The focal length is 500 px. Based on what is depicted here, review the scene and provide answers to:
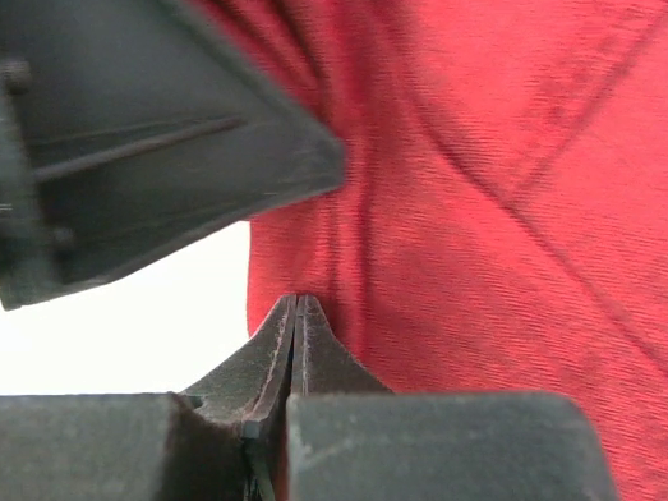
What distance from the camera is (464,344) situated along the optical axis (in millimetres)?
145

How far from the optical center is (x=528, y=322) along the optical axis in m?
0.136

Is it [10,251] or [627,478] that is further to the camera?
[627,478]

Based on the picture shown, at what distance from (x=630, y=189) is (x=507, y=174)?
28 millimetres

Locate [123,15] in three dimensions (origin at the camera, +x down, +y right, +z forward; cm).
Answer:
(-4.3, -3.9, 8.9)

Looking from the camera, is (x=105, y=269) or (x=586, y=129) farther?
(x=586, y=129)

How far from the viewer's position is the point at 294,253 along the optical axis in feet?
0.511

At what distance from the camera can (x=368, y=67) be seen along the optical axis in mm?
134

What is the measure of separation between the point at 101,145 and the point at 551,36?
0.337 ft

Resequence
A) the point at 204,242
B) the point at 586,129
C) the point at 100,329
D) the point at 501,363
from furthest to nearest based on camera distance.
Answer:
the point at 100,329, the point at 204,242, the point at 501,363, the point at 586,129

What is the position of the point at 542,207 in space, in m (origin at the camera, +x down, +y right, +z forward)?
(-0.011, 0.053, 0.128)

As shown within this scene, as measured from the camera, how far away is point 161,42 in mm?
95

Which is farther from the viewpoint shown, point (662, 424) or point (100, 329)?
point (100, 329)

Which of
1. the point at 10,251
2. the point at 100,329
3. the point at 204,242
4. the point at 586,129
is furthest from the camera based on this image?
the point at 100,329

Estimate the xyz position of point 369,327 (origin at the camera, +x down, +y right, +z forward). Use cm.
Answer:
(2.3, 1.1, 15.2)

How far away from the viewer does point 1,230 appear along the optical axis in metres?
0.078

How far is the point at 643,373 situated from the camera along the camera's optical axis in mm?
129

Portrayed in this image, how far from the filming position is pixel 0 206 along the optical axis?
0.076 m

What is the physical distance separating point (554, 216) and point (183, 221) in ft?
0.298

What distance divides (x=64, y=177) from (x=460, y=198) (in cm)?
9.4

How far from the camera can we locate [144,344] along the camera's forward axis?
0.206m

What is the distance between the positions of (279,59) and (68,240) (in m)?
0.073

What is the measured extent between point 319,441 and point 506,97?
113 millimetres
